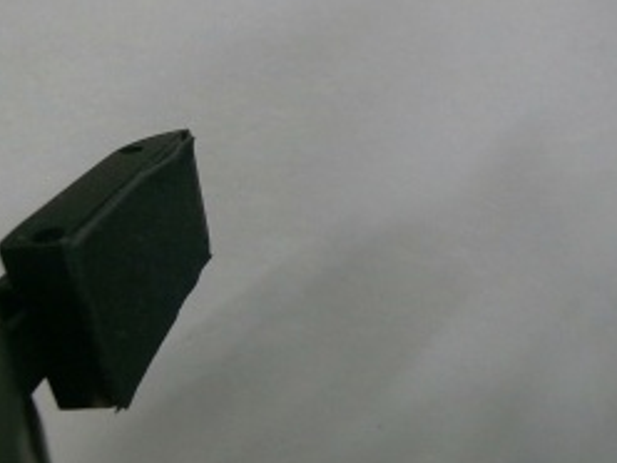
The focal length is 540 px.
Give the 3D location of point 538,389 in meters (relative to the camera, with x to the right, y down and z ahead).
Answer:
(0.052, 0.036, 0.117)

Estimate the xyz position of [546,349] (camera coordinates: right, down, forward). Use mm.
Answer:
(55, 28, 119)

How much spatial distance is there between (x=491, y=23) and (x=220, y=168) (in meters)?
0.088

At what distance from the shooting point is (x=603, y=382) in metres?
0.116

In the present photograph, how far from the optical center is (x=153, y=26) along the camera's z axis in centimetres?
15.8

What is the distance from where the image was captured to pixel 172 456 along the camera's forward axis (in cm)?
12.0

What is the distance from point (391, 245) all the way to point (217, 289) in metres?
0.043

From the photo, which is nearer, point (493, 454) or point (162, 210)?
point (162, 210)

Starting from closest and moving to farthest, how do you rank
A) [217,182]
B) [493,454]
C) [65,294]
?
[65,294]
[493,454]
[217,182]

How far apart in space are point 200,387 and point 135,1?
4.35 inches

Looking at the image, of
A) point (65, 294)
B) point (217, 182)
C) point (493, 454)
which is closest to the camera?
point (65, 294)

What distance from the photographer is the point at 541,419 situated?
115 millimetres

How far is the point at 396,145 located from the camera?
0.139 metres

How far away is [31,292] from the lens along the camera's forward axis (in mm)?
71

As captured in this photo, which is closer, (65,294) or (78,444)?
(65,294)

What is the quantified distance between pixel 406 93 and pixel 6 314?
10.7cm

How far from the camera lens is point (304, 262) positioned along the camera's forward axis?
13.1 cm

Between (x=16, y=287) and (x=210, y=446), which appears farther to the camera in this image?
(x=210, y=446)

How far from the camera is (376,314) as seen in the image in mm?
126

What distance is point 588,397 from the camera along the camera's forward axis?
115mm

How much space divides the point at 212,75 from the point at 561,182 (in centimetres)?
9.8

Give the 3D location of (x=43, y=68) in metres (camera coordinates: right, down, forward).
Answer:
(-0.071, -0.044, 0.156)
